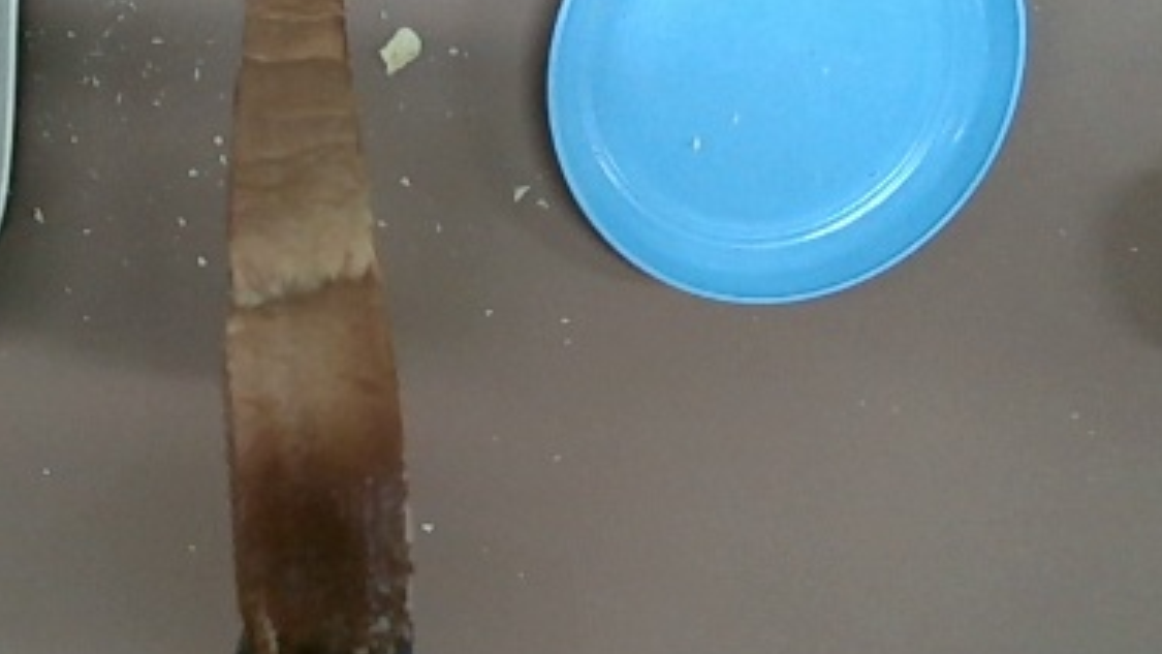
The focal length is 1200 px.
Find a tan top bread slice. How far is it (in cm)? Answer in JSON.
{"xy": [314, 392], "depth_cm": 13.1}
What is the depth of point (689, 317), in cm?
54.1
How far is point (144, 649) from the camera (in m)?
0.573
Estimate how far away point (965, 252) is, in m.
0.542
